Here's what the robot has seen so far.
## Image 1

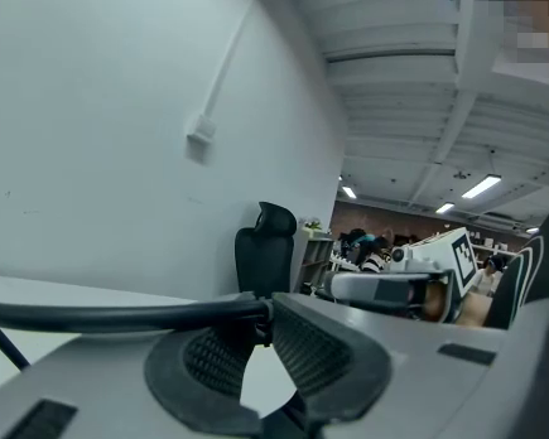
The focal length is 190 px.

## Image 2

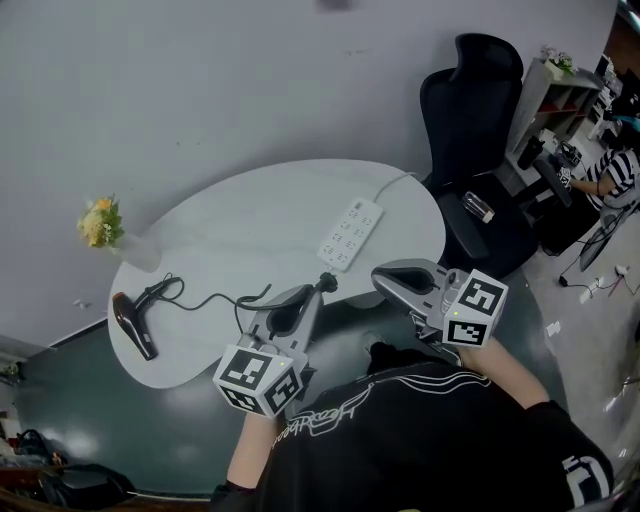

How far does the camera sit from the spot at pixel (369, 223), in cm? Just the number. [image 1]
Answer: 439.0
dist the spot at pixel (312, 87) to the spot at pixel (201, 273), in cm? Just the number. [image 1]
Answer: 152.3
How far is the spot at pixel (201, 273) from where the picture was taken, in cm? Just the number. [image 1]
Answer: 83.3
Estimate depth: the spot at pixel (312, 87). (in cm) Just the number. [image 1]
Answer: 129.9
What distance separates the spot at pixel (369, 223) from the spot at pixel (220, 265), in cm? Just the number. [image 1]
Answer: 430.7
